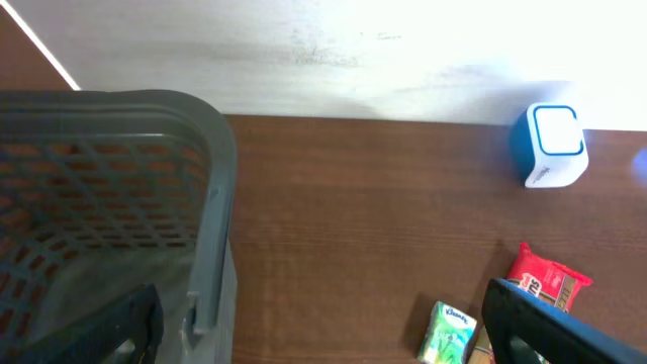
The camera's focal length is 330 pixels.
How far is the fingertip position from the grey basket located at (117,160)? 26.3 cm.
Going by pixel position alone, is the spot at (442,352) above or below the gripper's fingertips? Below.
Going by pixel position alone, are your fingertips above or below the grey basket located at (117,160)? Below.
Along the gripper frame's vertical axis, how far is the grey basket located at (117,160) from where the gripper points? 3.4 cm down.
